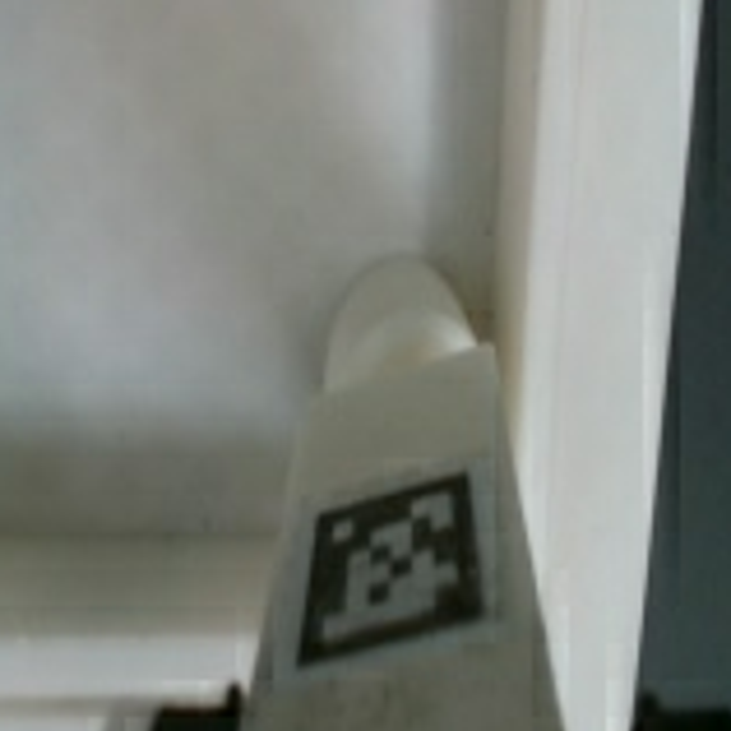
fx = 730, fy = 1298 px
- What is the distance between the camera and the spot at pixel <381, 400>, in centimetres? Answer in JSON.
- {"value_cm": 11.0}
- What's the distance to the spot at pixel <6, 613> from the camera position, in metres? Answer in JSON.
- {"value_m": 0.137}
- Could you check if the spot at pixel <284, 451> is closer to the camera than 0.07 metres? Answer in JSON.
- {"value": false}
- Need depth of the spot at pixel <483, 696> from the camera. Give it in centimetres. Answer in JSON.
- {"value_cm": 6.9}
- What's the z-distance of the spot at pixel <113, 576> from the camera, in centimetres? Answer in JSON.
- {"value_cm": 14.7}
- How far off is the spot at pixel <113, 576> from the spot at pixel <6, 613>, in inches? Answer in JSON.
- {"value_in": 0.7}
